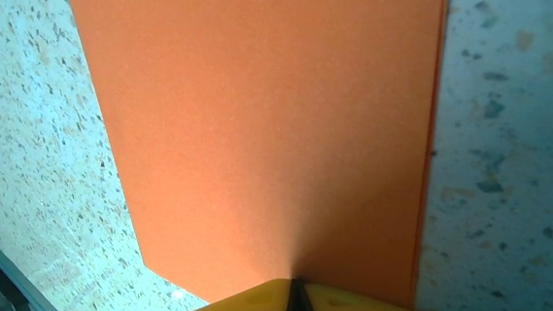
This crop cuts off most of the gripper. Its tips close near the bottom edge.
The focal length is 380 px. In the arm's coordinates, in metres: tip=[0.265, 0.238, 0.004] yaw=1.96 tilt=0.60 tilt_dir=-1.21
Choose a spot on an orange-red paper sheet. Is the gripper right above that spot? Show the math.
Orange-red paper sheet: at (262, 51)
Where the gripper would land: (301, 297)
Error right in the picture ≈ -0.006 m
Error up in the picture ≈ 0.059 m
Picture right, in the arm's axes = (cos(yaw), sin(yaw)) = (cos(1.96), sin(1.96)) = (-0.379, 0.925)
Picture up, in the arm's axes = (-sin(yaw), cos(yaw)) = (-0.925, -0.379)
Move = error right * picture right + error up * picture up = -0.006 * (-0.379, 0.925) + 0.059 * (-0.925, -0.379) = (-0.052, -0.028) m
New position = tip + move = (0.265, 0.238) + (-0.052, -0.028) = (0.213, 0.210) m
Length of the move = sqrt((-0.052)^2 + (-0.028)^2) = 0.059 m
Lined up (within 0.02 m)? 0.059 >= 0.02, so no
